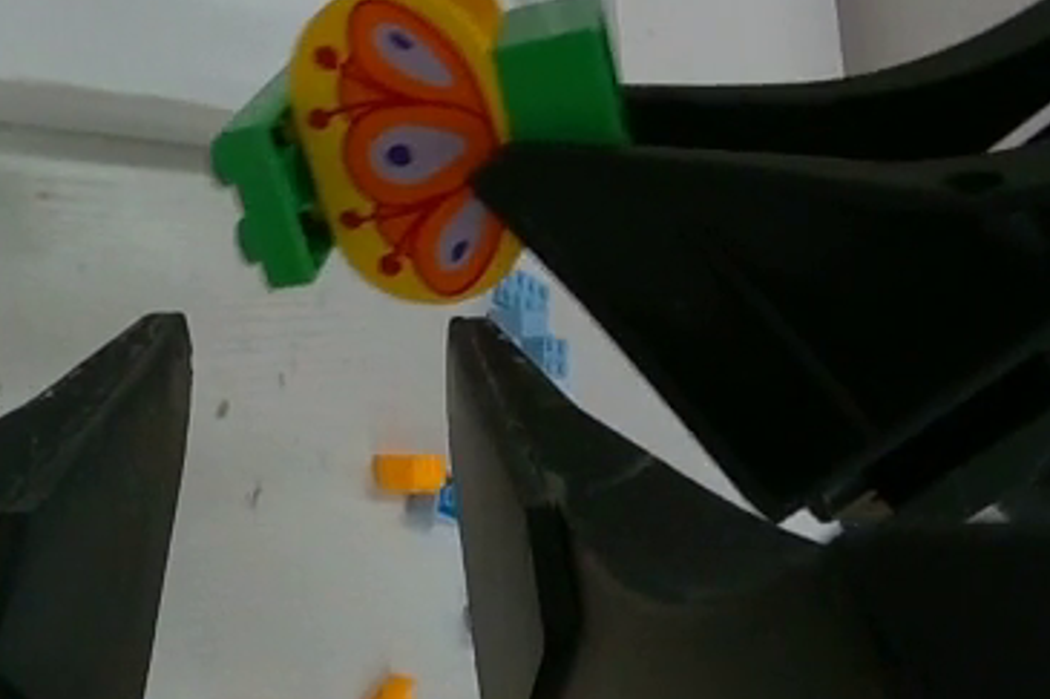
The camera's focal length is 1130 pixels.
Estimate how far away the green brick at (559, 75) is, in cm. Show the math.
Real size ~ 2.0 cm
Edges: (502, 86), (613, 66)
Size in pixels = sqrt((613 - 502)**2 + (86 - 66)**2) = 113 px
Distance = focal length * real size / size in pixels = 1130 * 2.0 / 113 = 20.0 cm
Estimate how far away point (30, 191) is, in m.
0.275
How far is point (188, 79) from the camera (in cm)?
31.4
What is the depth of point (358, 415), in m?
0.352
